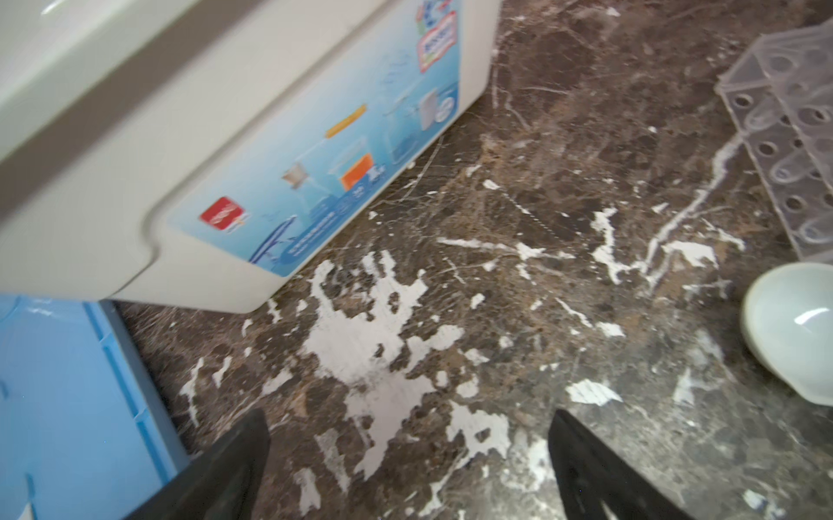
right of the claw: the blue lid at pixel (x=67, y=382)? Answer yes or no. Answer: no
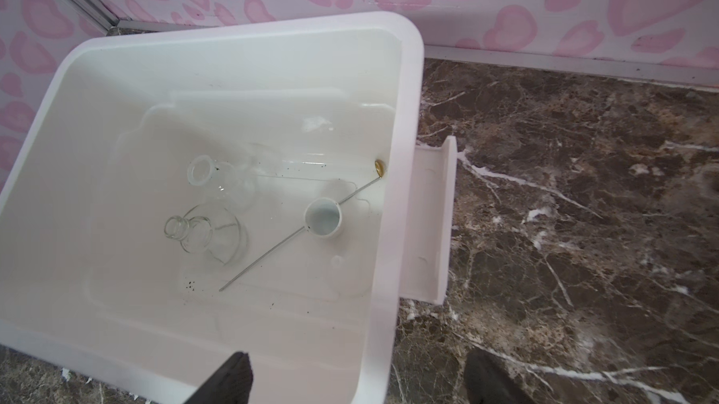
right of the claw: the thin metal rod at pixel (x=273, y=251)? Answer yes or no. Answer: no
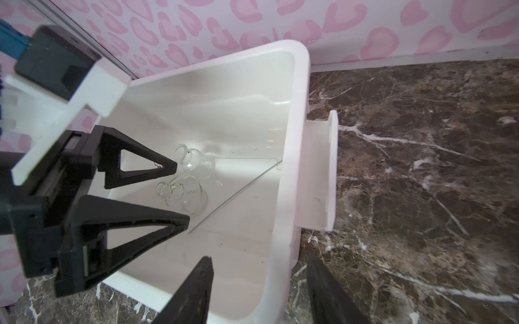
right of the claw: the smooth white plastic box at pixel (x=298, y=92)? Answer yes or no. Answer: yes
